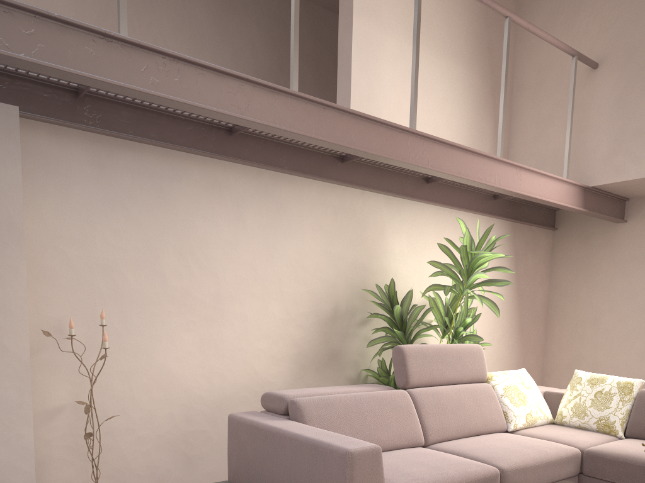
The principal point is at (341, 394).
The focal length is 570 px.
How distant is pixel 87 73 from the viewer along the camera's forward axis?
2.29 meters

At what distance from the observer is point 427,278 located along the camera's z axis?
470cm

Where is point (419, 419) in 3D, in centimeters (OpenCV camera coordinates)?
(45, 15, 328)

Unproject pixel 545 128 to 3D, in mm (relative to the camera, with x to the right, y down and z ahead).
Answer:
(1793, -2336, 5020)

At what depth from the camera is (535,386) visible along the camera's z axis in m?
4.03

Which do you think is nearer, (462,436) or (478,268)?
(462,436)

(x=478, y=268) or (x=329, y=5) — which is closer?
(x=478, y=268)

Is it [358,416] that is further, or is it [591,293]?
[591,293]

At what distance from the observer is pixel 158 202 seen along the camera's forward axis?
10.7 feet

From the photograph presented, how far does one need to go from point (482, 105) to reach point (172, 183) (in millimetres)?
3092

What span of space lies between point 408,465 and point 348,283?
1.87 metres

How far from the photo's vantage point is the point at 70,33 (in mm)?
2263

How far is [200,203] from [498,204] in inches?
114

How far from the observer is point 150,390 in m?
3.36

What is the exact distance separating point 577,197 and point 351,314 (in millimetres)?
2163

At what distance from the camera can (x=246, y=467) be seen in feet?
9.29

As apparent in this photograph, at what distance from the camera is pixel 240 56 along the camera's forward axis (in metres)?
5.37

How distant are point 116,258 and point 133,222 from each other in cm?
23

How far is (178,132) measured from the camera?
10.7 feet

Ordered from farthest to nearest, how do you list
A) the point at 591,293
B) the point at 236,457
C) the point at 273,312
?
1. the point at 591,293
2. the point at 273,312
3. the point at 236,457

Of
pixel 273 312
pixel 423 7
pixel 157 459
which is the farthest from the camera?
pixel 423 7

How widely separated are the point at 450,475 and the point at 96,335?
80.3 inches

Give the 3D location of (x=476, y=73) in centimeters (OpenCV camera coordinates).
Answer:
(116, -277, 492)
